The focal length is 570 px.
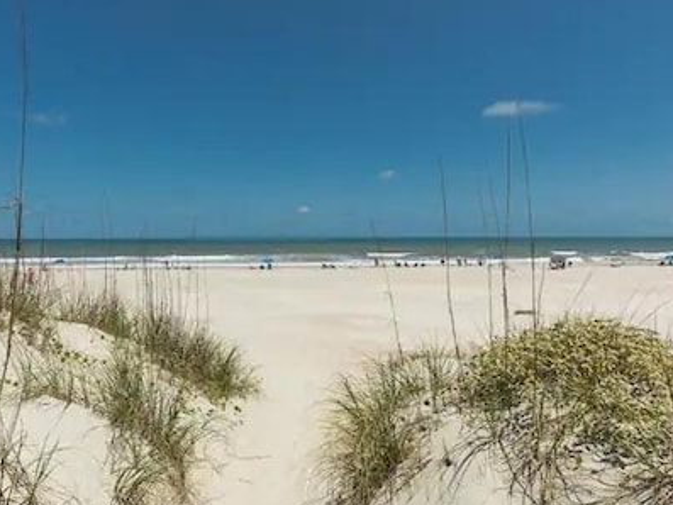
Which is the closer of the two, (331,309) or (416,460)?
(416,460)

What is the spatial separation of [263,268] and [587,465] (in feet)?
78.1

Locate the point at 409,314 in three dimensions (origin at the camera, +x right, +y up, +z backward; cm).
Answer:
(145, -128, -1186)

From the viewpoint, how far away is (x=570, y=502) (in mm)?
2924

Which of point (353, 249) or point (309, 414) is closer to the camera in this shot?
point (309, 414)

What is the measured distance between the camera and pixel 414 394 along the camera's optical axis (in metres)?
4.27

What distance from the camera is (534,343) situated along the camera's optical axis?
3.66 m

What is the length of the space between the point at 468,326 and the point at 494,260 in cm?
2833

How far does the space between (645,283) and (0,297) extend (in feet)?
62.8

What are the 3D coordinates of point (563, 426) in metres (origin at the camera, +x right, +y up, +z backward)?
(1.21, -0.94, -3.21)

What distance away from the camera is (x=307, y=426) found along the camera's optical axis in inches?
194

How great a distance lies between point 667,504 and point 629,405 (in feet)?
2.06

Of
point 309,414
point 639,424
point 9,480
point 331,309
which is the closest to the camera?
point 9,480

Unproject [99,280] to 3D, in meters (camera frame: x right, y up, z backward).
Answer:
(-7.22, -0.87, -16.63)

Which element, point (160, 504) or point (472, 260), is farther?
point (472, 260)

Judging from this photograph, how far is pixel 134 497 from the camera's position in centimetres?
297

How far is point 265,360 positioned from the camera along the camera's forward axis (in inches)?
285

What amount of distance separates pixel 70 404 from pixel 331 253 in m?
39.4

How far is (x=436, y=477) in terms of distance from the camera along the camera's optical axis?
331 cm

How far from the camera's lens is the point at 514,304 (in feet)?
44.0

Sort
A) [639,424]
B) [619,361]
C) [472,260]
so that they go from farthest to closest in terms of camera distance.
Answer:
[472,260] > [619,361] > [639,424]

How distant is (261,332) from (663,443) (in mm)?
6890

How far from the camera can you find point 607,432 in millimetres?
3170
